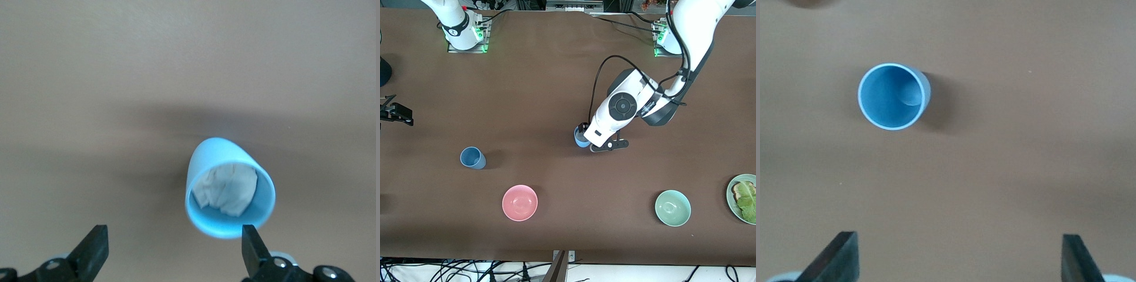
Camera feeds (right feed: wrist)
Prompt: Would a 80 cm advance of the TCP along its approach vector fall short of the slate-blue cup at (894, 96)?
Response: no

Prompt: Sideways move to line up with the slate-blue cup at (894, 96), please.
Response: 11.7 cm to the left

